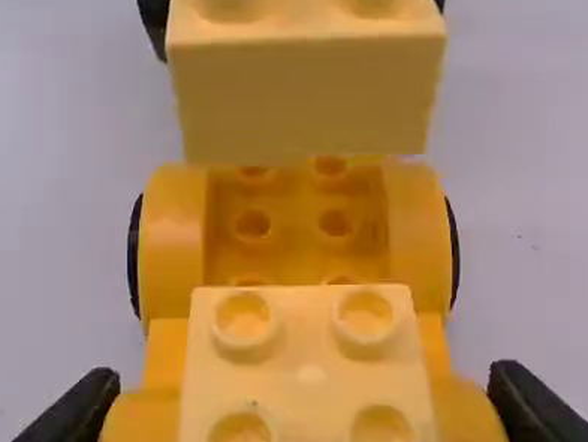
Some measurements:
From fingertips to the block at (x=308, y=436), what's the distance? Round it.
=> ~2 centimetres
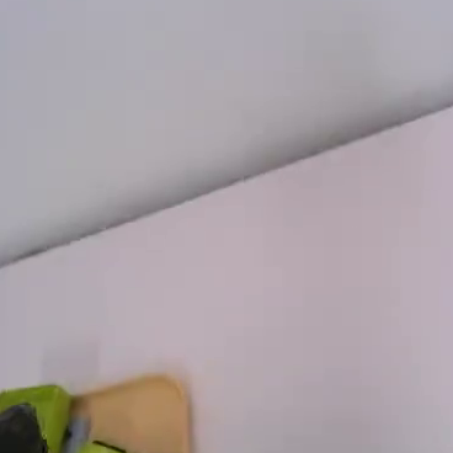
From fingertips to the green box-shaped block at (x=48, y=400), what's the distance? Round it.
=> ~34 centimetres
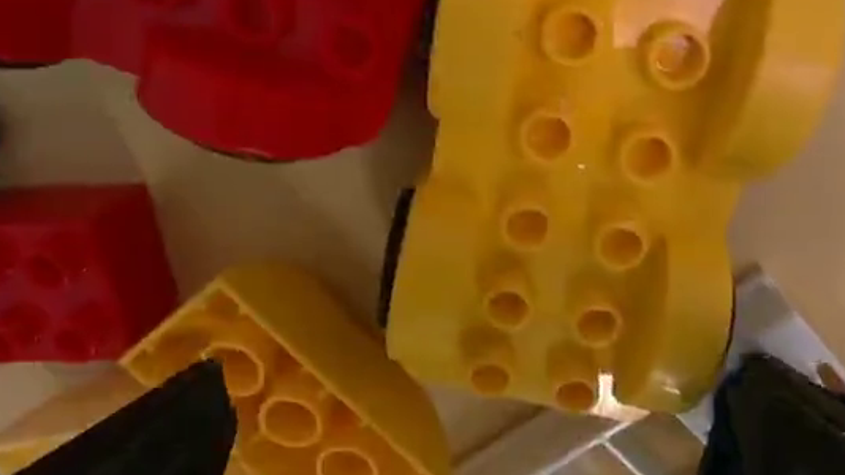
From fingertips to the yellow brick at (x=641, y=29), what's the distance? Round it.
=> ~6 centimetres
